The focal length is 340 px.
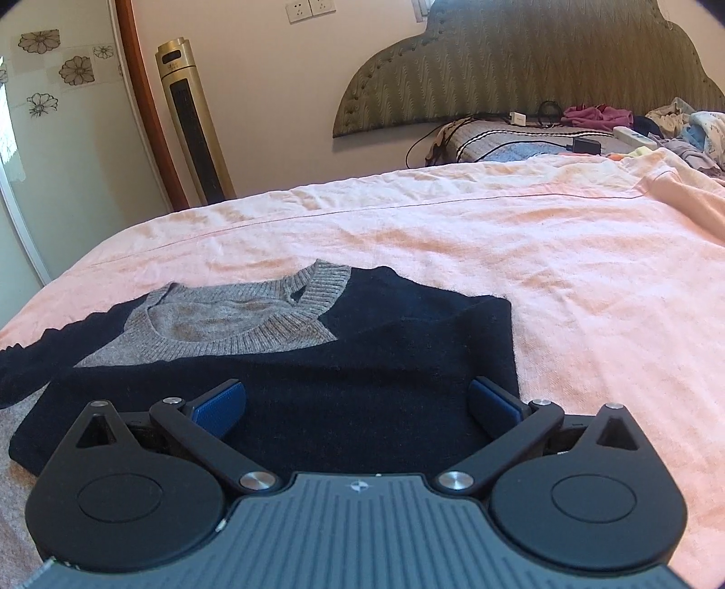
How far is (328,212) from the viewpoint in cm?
35.7

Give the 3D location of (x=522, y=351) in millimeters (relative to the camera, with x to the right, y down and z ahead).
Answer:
(80, 23, 150)

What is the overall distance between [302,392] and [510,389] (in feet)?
0.306

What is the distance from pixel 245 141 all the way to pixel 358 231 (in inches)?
42.31

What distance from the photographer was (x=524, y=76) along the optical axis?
86.5 cm

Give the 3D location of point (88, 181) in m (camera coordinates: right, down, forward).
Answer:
(-0.917, -0.416, 0.817)

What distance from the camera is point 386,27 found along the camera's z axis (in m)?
0.863

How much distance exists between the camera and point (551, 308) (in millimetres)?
166

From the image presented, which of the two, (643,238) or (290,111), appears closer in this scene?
(643,238)

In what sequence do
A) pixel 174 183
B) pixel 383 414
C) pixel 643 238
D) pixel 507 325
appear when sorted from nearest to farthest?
1. pixel 383 414
2. pixel 507 325
3. pixel 643 238
4. pixel 174 183

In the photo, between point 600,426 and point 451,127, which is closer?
point 600,426

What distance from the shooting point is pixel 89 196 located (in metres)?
0.831

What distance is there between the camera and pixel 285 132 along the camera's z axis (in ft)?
3.613

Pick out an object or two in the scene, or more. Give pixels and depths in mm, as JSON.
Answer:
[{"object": "tall gold tower fan", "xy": [195, 123], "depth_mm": 902}, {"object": "padded headboard", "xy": [521, 59], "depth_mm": 827}, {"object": "pink bed cover", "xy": [567, 254], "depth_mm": 203}, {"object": "small navy sweater", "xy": [345, 363], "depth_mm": 158}]

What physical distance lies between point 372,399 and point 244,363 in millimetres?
72

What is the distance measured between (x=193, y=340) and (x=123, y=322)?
4.28 inches

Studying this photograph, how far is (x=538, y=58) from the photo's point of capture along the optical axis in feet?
2.657

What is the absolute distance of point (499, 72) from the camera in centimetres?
87.3
